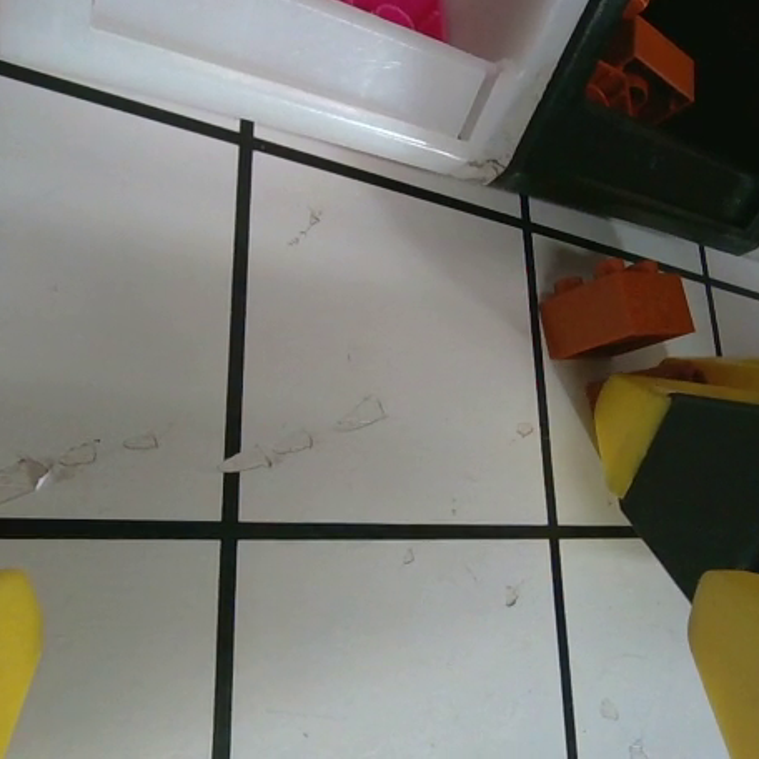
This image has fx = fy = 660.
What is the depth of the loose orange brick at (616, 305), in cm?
19.7
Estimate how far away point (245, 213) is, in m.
0.169
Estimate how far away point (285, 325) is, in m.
0.167
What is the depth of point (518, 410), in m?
0.199
